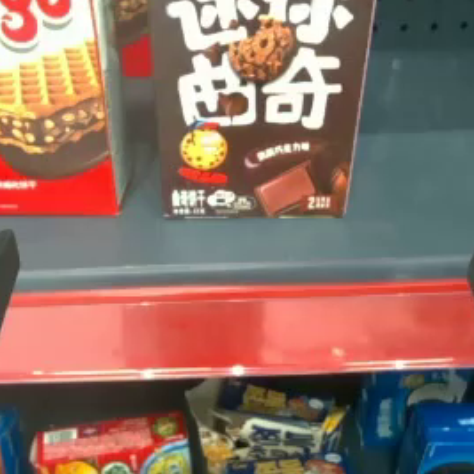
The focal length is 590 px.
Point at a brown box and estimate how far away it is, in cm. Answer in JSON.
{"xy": [258, 23], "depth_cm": 23.4}
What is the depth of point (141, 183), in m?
0.316
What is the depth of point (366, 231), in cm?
28.8
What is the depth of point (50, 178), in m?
0.282
